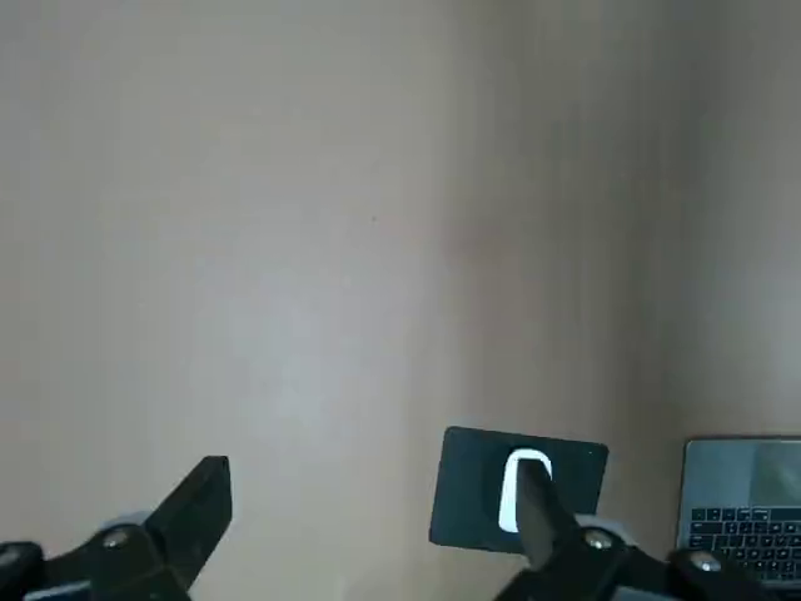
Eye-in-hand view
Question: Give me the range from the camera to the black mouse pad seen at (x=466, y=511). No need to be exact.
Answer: 617 mm

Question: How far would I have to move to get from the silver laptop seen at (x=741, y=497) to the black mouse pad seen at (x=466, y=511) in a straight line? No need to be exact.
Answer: 351 mm

